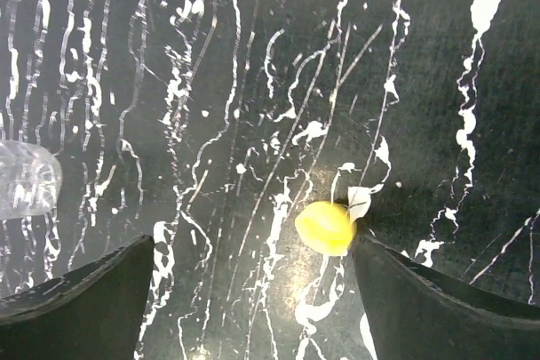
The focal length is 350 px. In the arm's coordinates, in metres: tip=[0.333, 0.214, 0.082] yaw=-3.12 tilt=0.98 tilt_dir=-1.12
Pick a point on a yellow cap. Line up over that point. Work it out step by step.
Yellow cap: at (325, 228)
Going straight down, the gripper lands at: (305, 234)
Error right in the picture ≈ 0.013 m
Error up in the picture ≈ 0.004 m
Picture right, in the arm's axes = (cos(yaw), sin(yaw)) = (cos(-3.12), sin(-3.12)) = (-1.000, -0.022)
Picture up, in the arm's axes = (-sin(yaw), cos(yaw)) = (0.022, -1.000)
Move = error right × picture right + error up × picture up = 0.013 × (-1.000, -0.022) + 0.004 × (0.022, -1.000) = (-0.013, -0.004) m
Target = tip + move = (0.333, 0.214) + (-0.013, -0.004) = (0.320, 0.210) m
Distance to move = √((-0.013)² + (-0.004)²) = 0.014 m
Lined up to begin with (within 0.02 m)? 0.014 < 0.02, so yes
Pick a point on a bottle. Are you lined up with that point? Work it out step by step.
Bottle: at (16, 175)
Going straight down, the gripper lands at: (305, 234)
Error right in the picture ≈ -0.262 m
Error up in the picture ≈ 0.042 m
Picture right, in the arm's axes = (cos(yaw), sin(yaw)) = (cos(-3.12), sin(-3.12)) = (-1.000, -0.022)
Picture up, in the arm's axes = (-sin(yaw), cos(yaw)) = (0.022, -1.000)
Move = error right × picture right + error up × picture up = -0.262 × (-1.000, -0.022) + 0.042 × (0.022, -1.000) = (0.263, -0.036) m
Target = tip + move = (0.333, 0.214) + (0.263, -0.036) = (0.596, 0.178) m
Distance to move = √(0.263² + (-0.036)²) = 0.265 m
Lined up (within 0.02 m)? 0.265 ≥ 0.02, so no
